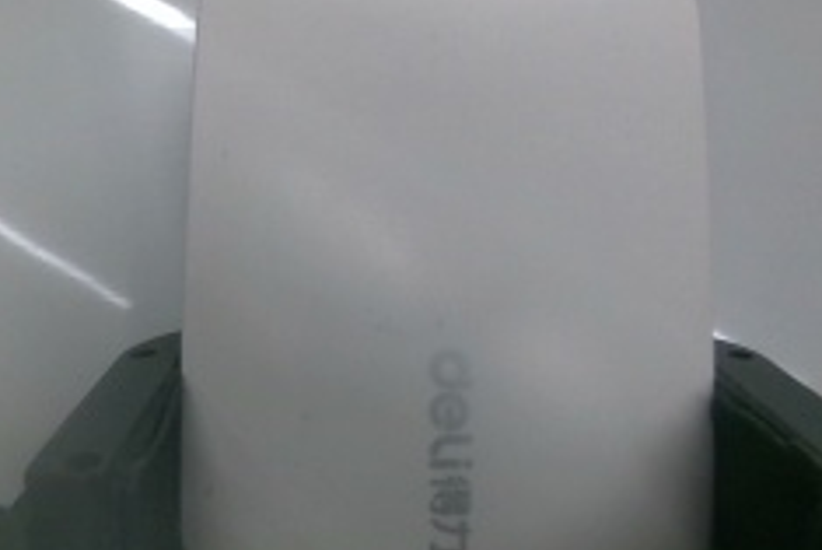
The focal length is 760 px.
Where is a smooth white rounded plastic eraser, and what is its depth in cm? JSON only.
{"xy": [449, 355], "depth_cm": 8.1}
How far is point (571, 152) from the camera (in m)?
0.084
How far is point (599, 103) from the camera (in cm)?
8.5
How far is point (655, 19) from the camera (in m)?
0.086
